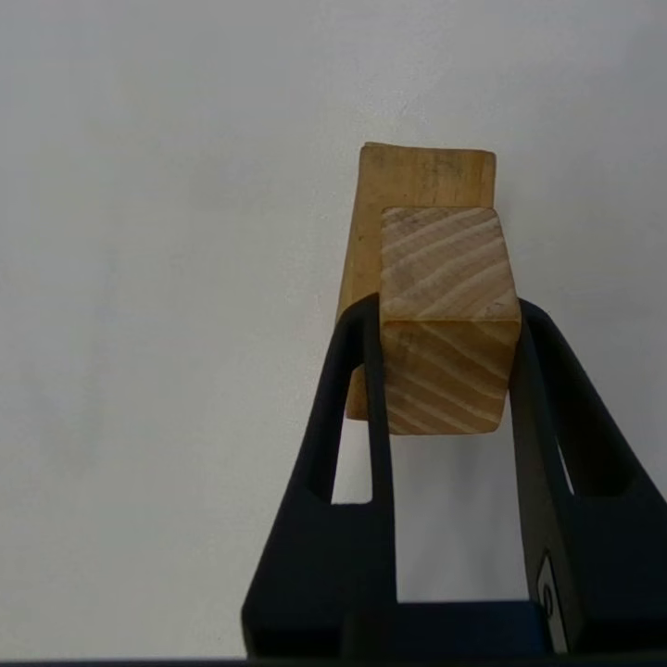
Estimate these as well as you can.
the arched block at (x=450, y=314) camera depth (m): 0.105
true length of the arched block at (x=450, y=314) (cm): 4.6
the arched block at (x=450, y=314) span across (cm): 2.4
